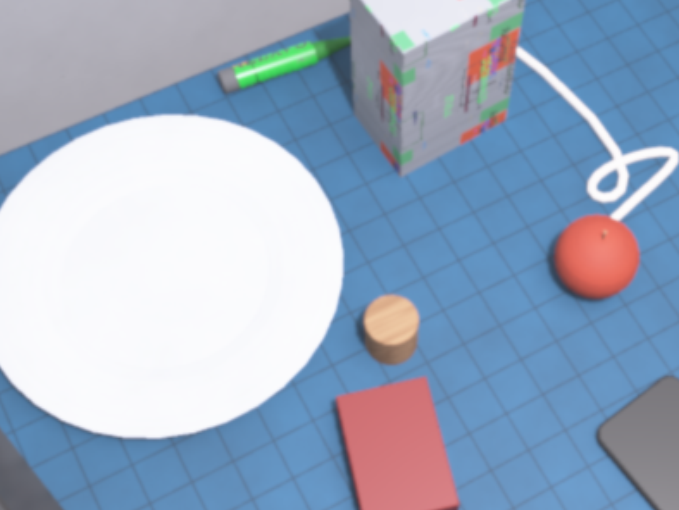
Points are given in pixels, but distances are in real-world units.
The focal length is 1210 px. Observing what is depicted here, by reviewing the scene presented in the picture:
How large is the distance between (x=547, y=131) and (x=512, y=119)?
2.8 centimetres

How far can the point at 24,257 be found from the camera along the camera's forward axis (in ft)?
2.863

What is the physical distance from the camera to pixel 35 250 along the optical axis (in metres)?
0.876

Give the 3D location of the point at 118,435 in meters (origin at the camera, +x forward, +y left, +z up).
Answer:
(0.806, 0.143, -0.117)

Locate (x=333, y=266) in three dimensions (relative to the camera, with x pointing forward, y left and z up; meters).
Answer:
(0.857, 0.004, -0.008)

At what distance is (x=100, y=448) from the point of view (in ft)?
2.686

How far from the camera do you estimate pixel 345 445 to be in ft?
2.654

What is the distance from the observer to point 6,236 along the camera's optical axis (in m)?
0.877

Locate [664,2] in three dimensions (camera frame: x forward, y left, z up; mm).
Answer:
(972, -267, 208)

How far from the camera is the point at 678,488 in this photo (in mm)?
781

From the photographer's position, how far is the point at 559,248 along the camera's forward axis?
0.831 m

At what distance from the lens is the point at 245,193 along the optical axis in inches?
35.21

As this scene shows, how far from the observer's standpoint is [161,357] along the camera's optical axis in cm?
84.2
